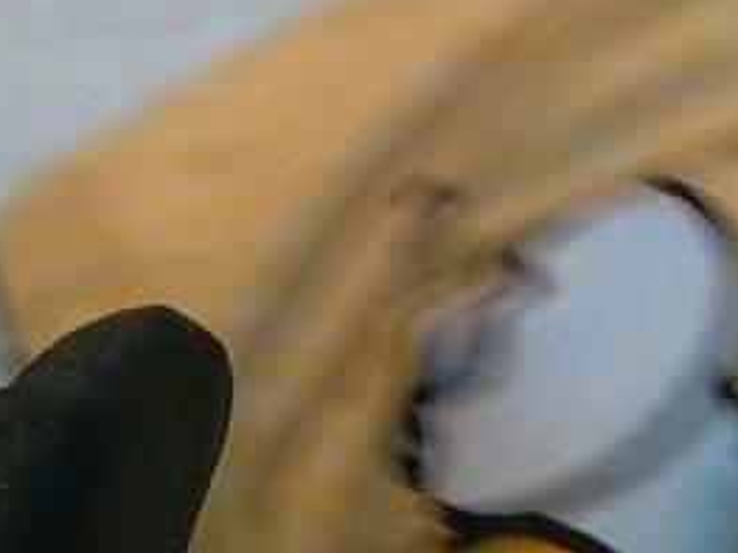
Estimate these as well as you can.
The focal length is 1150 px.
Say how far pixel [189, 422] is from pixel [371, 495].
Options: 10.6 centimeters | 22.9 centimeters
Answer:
22.9 centimeters
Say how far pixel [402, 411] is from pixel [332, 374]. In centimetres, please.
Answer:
2.6 centimeters
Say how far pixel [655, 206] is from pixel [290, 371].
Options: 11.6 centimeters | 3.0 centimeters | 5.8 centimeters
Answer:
11.6 centimeters
